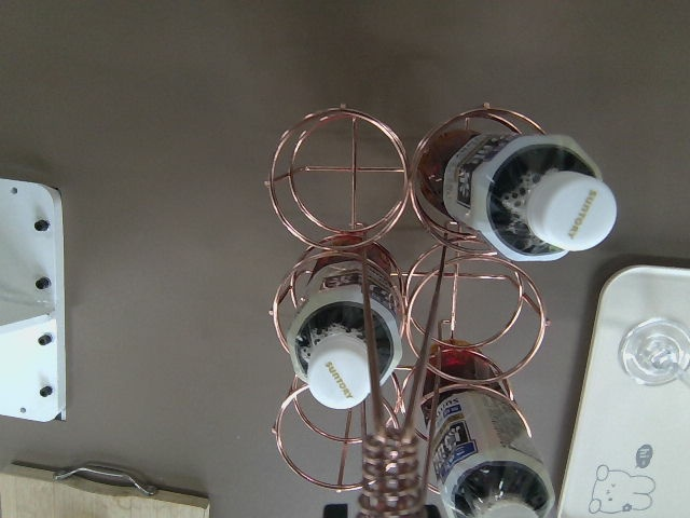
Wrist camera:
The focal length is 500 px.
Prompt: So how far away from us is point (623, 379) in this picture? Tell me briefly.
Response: It's roughly 494mm from the lens.

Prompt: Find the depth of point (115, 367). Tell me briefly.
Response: That's 533mm.

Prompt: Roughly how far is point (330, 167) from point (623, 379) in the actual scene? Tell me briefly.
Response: The distance is about 354mm.

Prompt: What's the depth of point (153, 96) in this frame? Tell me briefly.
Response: 461mm.

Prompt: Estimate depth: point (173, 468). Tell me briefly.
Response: Roughly 559mm from the viewpoint.

